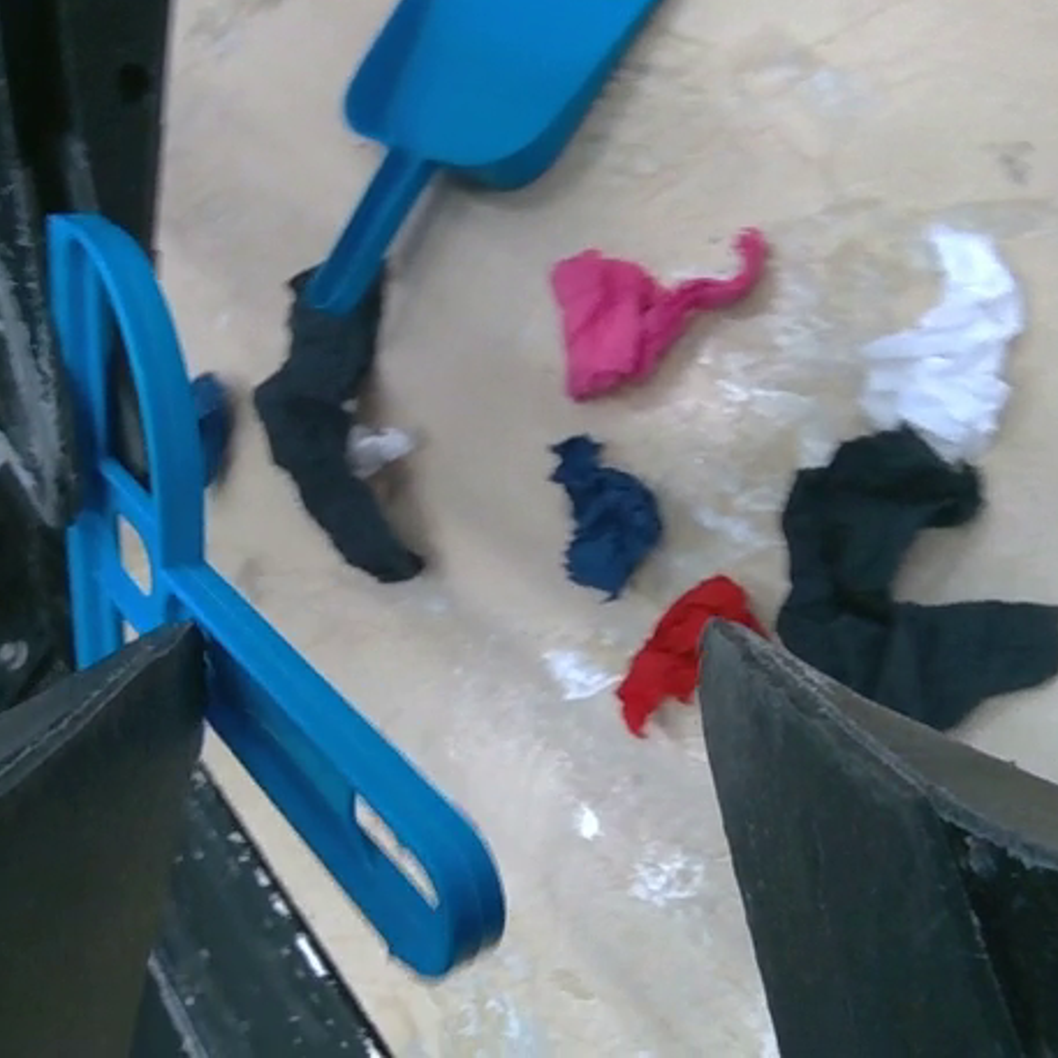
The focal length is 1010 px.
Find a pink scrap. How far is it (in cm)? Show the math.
Position in the image: (621, 311)
Endpoints: (563, 329), (737, 302)
Size in the image = sqrt((737 - 563)^2 + (329 - 302)^2) = 176 px
Real size: about 5.8 cm
Depth = focal length * real size / size in the image = 1010 * 5.8 / 176 = 33.3 cm
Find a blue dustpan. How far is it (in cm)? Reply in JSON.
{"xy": [519, 17], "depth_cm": 41.6}
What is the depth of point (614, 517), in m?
0.321
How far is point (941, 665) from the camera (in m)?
0.258
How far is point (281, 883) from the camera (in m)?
0.381
